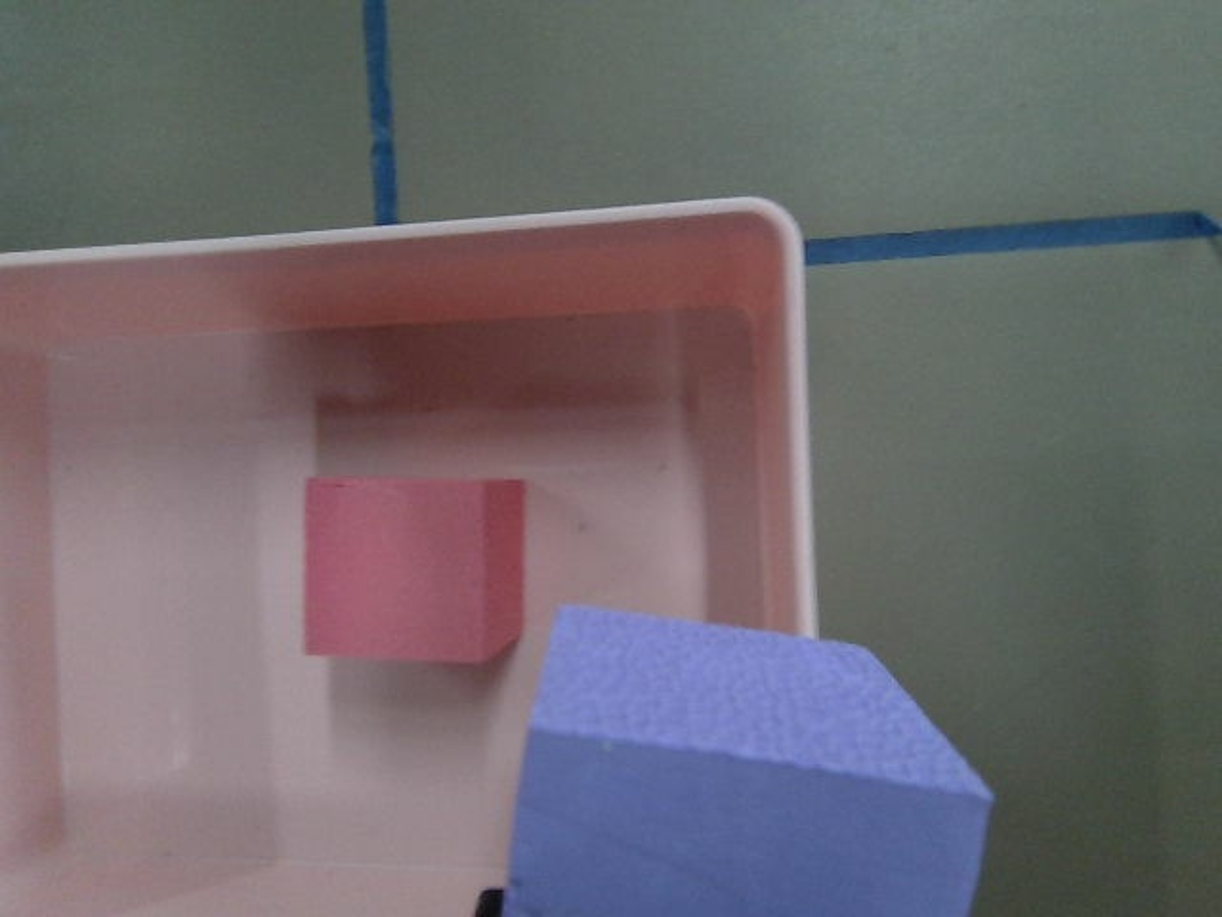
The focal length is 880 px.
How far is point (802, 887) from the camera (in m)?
0.118
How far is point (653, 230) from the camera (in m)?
0.254
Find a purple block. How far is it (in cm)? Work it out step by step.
Pixel: (722, 772)
Endpoints: (525, 759), (985, 816)
Size in the image = √((985 - 525)² + (816 - 759)²) = 464 px
Actual size ≈ 6.1 cm
Distance from the camera = focal length × actual size / size in the image = 880 × 6.1 / 464 = 11.6 cm
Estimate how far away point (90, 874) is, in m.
0.366
